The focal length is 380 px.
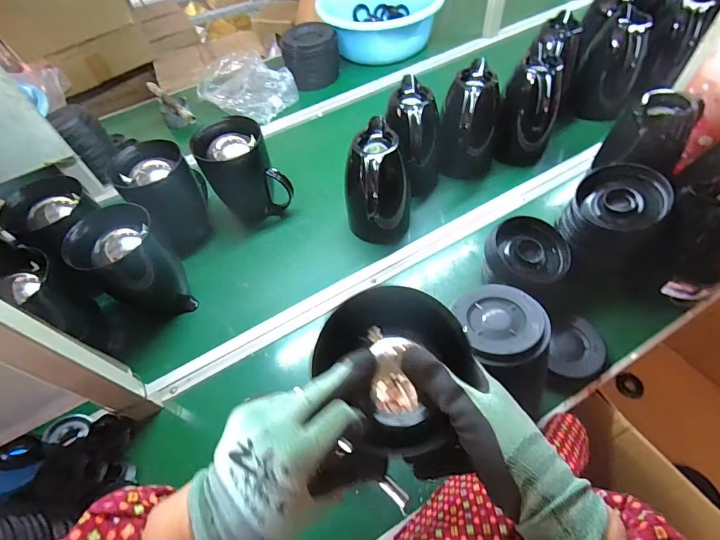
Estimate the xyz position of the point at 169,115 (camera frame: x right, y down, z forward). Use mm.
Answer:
(-522, -424, 1036)

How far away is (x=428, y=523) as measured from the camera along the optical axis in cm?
40.9

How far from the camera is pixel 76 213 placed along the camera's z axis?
0.621 m

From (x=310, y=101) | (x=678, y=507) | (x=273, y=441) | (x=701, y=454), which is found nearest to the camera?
(x=273, y=441)

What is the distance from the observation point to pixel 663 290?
599 millimetres

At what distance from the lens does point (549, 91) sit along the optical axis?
0.702 m

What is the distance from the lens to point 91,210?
62.8 centimetres

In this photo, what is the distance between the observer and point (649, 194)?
56.0cm

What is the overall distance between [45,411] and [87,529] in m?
0.408

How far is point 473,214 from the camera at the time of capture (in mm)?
793

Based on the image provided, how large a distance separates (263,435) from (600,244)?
1.872 ft

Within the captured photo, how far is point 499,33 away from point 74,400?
139.4 centimetres

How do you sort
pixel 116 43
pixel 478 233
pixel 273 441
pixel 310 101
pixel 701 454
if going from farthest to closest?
pixel 116 43, pixel 310 101, pixel 701 454, pixel 478 233, pixel 273 441

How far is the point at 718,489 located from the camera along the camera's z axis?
2.589ft

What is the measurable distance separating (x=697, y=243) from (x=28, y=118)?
3.846ft

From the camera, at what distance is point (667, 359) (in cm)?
90.7

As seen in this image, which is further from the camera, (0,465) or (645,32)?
(645,32)

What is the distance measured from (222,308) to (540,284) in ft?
1.843

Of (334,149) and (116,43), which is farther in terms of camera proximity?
(116,43)

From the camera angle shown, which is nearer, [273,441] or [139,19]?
[273,441]

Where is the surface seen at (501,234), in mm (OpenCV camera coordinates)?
(229, -57, 615)

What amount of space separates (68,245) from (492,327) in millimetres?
630

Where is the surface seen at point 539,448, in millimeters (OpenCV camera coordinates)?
(119, 118, 250)
